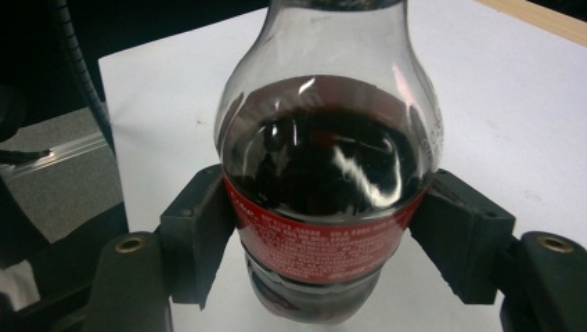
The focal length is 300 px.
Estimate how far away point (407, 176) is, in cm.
7.1
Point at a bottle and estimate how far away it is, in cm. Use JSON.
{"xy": [328, 129], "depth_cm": 6.8}
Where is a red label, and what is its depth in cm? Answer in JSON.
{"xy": [319, 253], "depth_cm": 7.3}
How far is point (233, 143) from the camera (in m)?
0.076
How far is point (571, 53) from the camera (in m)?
0.318
